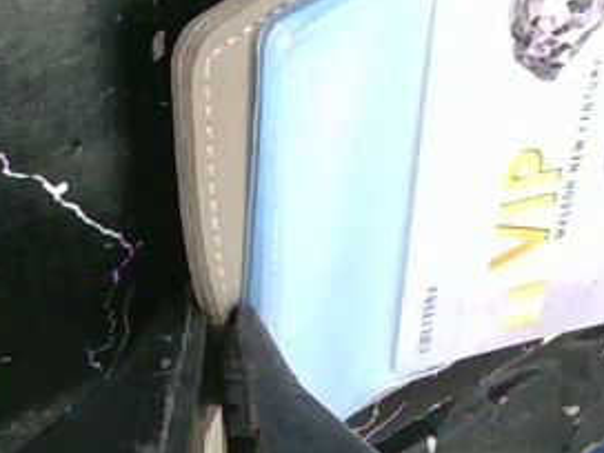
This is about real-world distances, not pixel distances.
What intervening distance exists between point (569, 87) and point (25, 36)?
3.67 inches

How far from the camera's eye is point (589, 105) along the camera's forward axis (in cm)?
16.8

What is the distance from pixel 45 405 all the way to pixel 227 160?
0.051 m

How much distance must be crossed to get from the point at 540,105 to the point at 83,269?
7.9 centimetres

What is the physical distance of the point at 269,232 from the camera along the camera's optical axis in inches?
5.19

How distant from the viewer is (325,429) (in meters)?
0.094

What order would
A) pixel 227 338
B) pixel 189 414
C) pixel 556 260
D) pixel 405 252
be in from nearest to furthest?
pixel 189 414, pixel 227 338, pixel 405 252, pixel 556 260

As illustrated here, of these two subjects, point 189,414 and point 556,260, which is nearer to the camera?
point 189,414

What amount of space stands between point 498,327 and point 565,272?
17 millimetres

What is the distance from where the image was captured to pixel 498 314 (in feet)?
0.620

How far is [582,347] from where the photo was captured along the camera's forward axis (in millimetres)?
274

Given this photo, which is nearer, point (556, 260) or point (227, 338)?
point (227, 338)

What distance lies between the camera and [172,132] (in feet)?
0.428

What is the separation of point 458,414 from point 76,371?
128mm

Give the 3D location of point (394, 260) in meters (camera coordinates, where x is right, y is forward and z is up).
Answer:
(0.015, 0.158, -0.006)

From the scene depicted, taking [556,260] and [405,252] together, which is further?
[556,260]

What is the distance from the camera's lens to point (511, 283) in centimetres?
18.5

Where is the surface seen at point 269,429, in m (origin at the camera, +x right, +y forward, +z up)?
(-0.003, 0.093, -0.020)

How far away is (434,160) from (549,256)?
48mm

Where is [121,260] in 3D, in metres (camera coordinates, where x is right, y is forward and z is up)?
(-0.026, 0.137, -0.005)

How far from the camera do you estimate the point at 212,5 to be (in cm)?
12.3

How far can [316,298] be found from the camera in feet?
0.489

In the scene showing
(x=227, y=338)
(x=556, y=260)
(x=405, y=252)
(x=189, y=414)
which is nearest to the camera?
(x=189, y=414)
